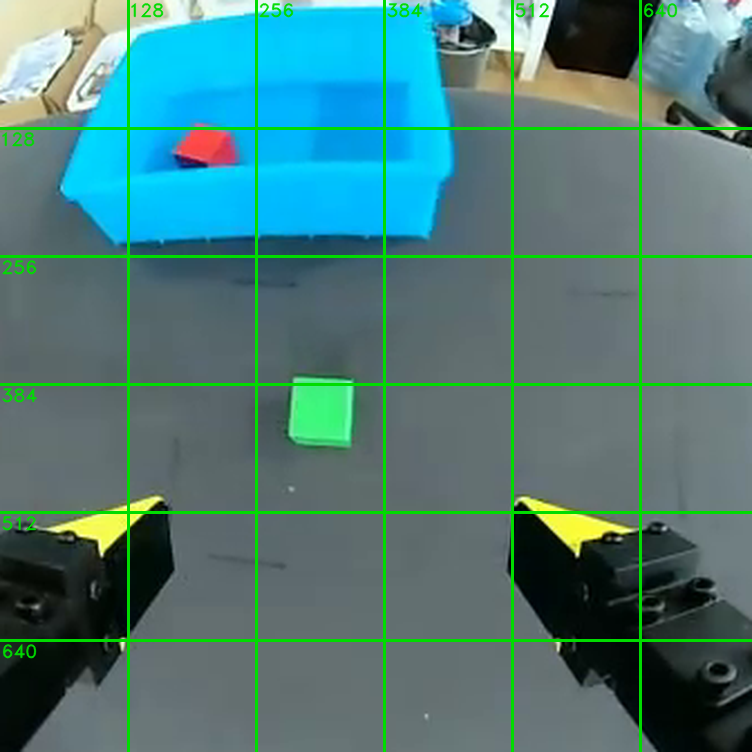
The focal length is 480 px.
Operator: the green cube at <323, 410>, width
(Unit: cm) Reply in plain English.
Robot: The green cube at <323, 410> measures 3.1cm across.
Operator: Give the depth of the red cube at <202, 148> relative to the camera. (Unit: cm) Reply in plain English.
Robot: The range from the camera to the red cube at <202, 148> is 27.9cm.
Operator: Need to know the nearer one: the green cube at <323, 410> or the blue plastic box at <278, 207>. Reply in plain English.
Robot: Looking at the green cube at <323, 410> and the blue plastic box at <278, 207>, the camera sits closer to the green cube.
